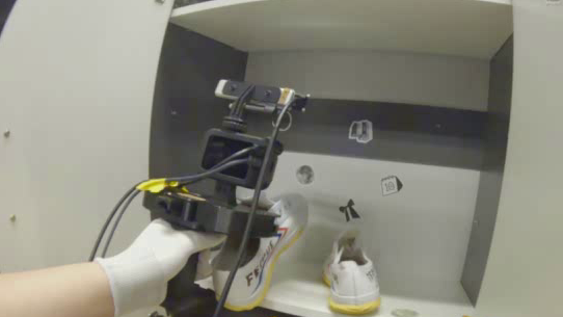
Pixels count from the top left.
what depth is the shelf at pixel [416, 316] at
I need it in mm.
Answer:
Maybe 353 millimetres.
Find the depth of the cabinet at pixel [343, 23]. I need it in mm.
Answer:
Somewhere near 477 millimetres.
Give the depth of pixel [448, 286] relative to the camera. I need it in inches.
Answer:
Looks like 20 inches.
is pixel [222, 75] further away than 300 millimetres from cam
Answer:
yes
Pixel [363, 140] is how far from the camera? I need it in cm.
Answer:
About 63 centimetres.
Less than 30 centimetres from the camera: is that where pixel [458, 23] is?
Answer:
no
